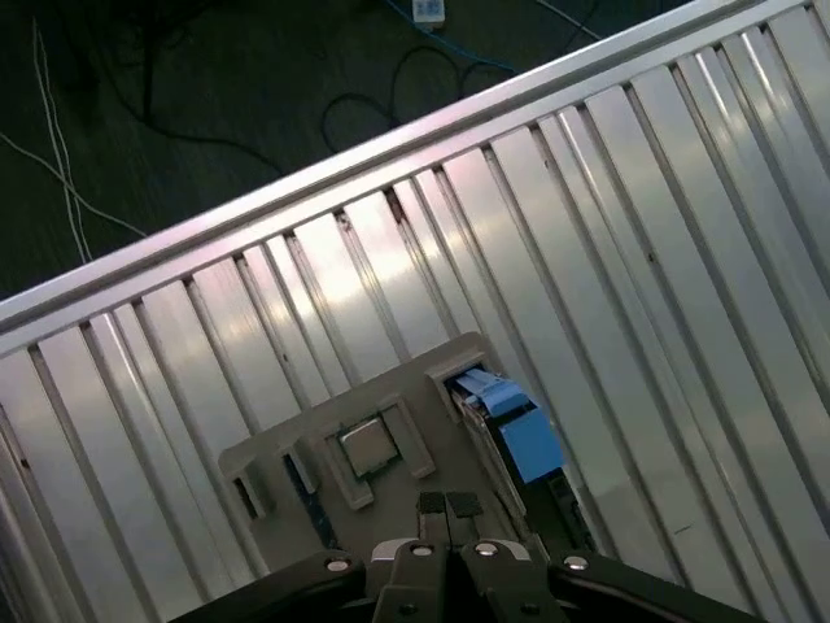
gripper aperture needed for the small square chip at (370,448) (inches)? 1.3 inches.
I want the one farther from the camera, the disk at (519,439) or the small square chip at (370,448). The small square chip.
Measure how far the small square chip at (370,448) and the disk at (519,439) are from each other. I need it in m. 0.163 metres.
